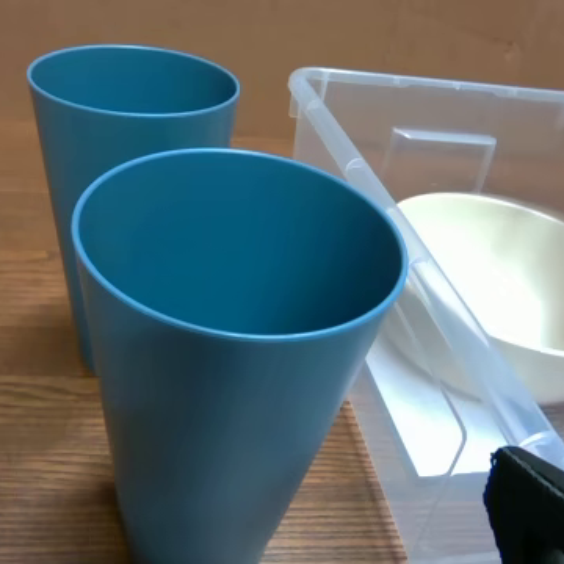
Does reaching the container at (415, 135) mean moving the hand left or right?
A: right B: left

A

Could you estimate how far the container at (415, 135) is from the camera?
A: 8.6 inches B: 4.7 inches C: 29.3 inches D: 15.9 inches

D

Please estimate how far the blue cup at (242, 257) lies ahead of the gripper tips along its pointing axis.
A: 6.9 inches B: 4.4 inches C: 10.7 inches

B

